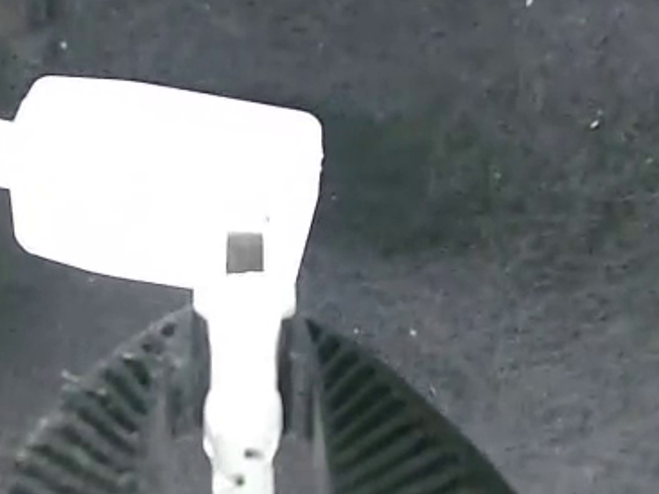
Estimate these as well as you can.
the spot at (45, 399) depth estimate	19cm.
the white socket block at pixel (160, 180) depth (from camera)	13cm.
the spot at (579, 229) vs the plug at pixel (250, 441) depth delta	3cm.
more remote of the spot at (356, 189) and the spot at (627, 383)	The spot at (627, 383).
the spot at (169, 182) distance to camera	13cm.
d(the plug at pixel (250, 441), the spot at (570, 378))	8cm.
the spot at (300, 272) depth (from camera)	16cm.
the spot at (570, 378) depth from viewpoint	18cm.
